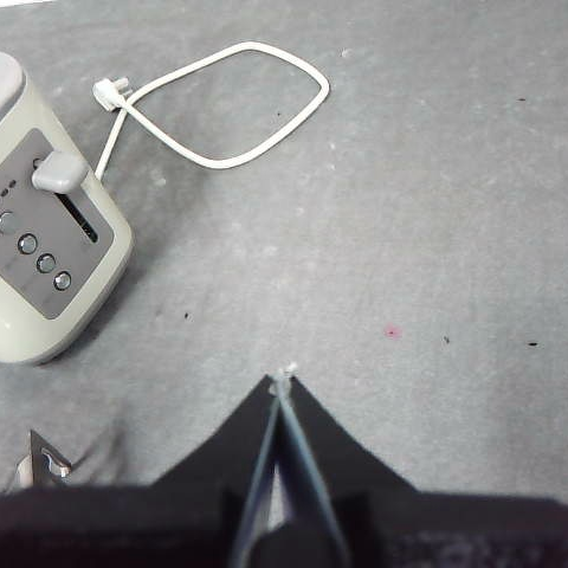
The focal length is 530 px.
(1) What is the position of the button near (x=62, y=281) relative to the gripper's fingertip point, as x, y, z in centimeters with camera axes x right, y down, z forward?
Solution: [-16.0, -2.7, 24.3]
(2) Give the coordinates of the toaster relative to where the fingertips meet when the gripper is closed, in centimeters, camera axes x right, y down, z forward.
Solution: [-17.1, -5.2, 20.4]
